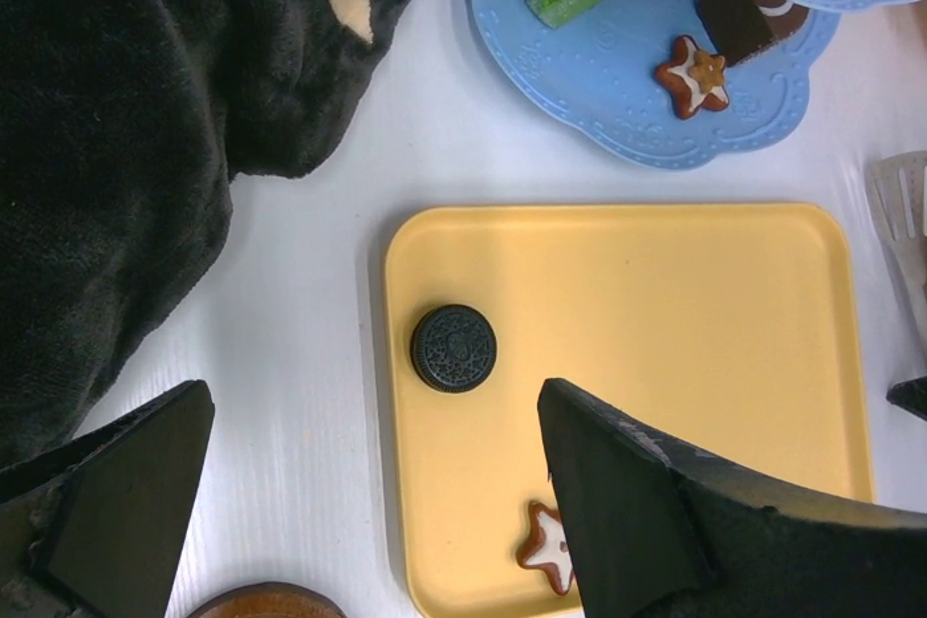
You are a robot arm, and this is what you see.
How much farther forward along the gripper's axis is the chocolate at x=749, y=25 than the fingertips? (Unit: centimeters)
Roughly 27.0 cm.

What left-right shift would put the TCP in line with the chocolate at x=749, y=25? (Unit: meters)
Right by 0.224 m.

